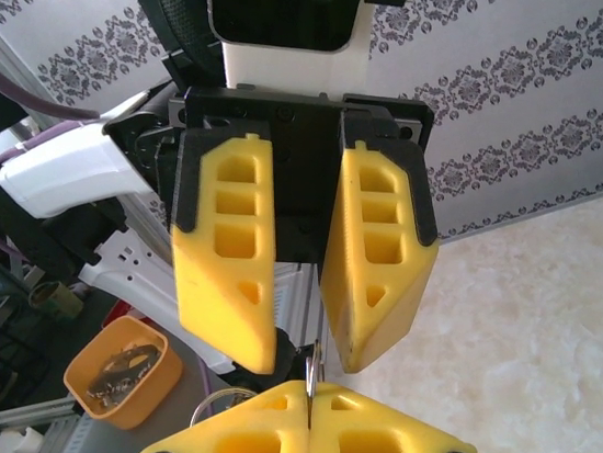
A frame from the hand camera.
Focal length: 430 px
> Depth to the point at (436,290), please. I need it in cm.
63.2 centimeters or so.
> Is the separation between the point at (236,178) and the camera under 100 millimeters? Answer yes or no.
No
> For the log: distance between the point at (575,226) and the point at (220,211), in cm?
approx 63.3 centimeters
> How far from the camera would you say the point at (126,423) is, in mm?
It's roughly 692 millimeters from the lens.
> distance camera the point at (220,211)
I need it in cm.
About 11.9 centimeters from the camera.
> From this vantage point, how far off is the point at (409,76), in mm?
It's 615 millimeters away.
